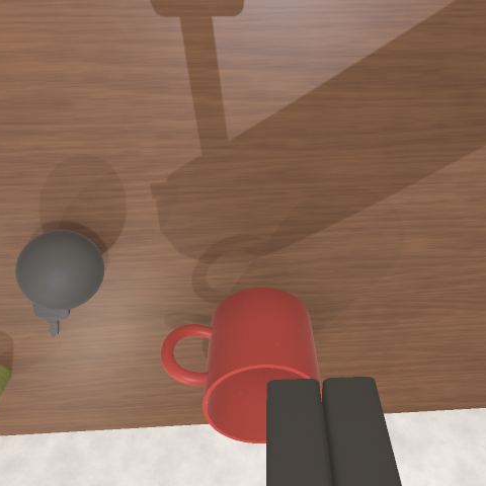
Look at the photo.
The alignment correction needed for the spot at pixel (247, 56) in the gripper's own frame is three centimetres to the left and five centimetres up.
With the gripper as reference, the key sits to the left.
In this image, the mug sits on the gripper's left.
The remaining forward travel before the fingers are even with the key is twenty-one centimetres.
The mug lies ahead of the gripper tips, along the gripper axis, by sixteen centimetres.
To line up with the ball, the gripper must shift left.
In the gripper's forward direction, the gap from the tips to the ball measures seventeen centimetres.
